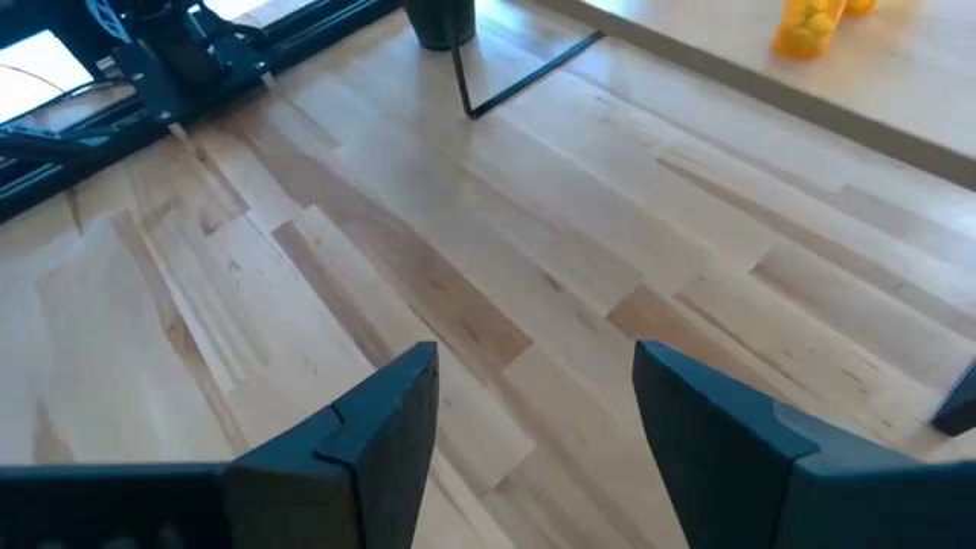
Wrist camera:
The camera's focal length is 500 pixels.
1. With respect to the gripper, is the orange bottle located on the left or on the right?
Right.
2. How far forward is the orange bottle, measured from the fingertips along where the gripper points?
136 mm.
